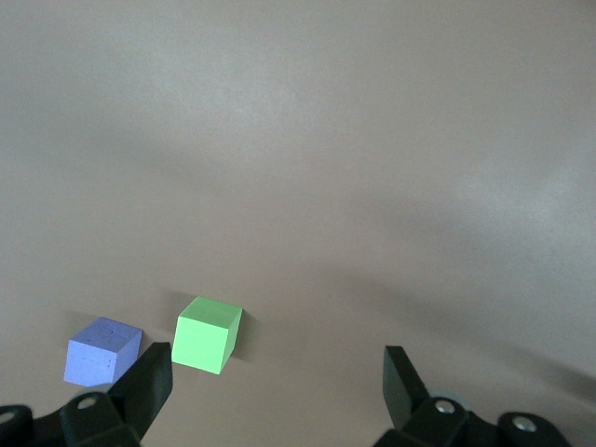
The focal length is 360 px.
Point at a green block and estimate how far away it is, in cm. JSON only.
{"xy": [208, 325], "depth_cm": 40.8}
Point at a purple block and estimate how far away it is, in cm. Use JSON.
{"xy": [102, 351], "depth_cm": 43.1}
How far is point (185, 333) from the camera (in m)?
0.411
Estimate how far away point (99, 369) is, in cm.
43.6
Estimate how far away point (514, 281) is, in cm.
42.4
